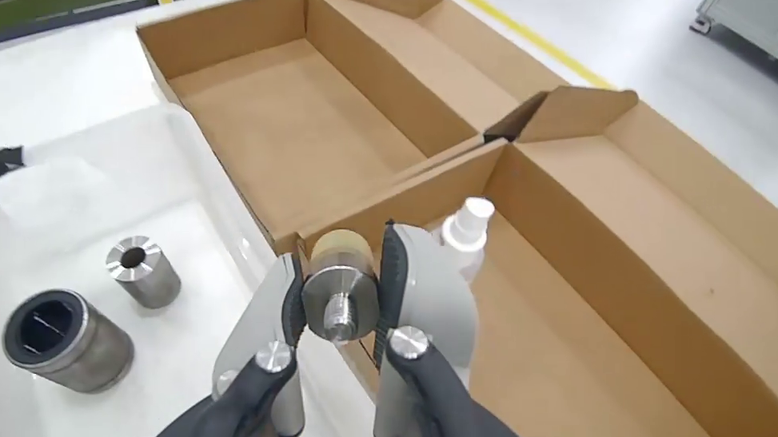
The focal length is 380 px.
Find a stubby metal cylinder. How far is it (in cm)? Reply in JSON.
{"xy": [53, 323], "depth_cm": 24.9}
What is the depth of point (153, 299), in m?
0.293
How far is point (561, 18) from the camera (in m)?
1.779
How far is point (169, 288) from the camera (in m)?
0.300
